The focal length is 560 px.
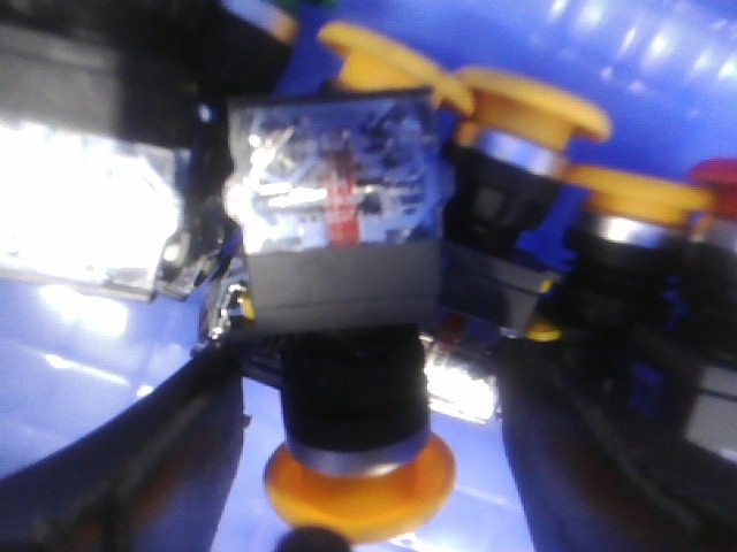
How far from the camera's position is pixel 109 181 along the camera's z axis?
0.285 feet

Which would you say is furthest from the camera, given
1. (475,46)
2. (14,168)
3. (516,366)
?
(475,46)

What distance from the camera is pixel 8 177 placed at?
85 millimetres

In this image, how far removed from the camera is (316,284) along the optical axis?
0.093 m

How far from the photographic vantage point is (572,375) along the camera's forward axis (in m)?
0.098

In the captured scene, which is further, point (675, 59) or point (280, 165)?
point (675, 59)

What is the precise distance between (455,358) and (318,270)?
0.162 feet

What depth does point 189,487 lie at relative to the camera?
87mm

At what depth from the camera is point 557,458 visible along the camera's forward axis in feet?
0.297

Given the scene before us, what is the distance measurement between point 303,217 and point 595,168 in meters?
0.072

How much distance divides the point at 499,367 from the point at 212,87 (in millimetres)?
79

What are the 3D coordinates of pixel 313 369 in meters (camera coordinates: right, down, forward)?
(-0.010, 0.021, 0.098)

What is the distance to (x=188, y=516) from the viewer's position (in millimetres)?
87

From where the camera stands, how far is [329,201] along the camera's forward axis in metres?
0.090

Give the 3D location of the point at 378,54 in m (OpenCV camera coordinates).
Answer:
(0.002, -0.039, 0.114)

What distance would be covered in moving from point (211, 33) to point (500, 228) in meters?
0.070

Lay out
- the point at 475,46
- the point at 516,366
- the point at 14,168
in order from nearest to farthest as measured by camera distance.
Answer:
the point at 14,168 < the point at 516,366 < the point at 475,46

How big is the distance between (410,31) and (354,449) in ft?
0.338

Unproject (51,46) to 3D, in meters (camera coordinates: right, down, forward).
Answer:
(-0.047, -0.030, 0.084)

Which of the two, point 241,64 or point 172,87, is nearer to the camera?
point 172,87

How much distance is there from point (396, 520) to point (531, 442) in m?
0.028

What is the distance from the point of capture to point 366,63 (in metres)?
0.116

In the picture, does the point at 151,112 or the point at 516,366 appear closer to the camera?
the point at 151,112
